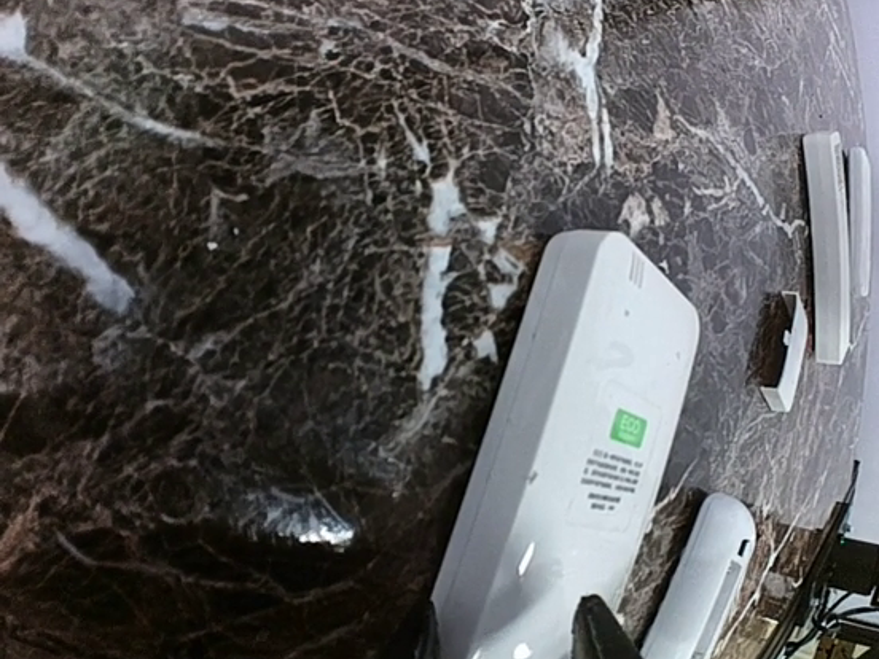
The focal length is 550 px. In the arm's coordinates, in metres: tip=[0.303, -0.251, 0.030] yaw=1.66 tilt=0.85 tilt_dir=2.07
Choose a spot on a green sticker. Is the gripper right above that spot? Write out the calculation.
Green sticker: pixel (628, 425)
Where the gripper would land: (500, 616)
Gap right in the image ≈ 0.039 m
Gap up in the image ≈ 0.030 m
Image right, in the arm's axes = (cos(yaw), sin(yaw)) = (cos(1.66), sin(1.66)) = (-0.089, 0.996)
Image up, in the arm's axes = (-sin(yaw), cos(yaw)) = (-0.996, -0.089)
Move = gap right × image right + gap up × image up = 0.039 × (-0.089, 0.996) + 0.030 × (-0.996, -0.089) = (-0.033, 0.036) m
New position = tip + move = (0.303, -0.251) + (-0.033, 0.036) = (0.270, -0.215) m
Length of the move = √((-0.033)² + 0.036²) = 0.049 m
Lined up (within 0.02 m)? 0.049 ≥ 0.02, so no
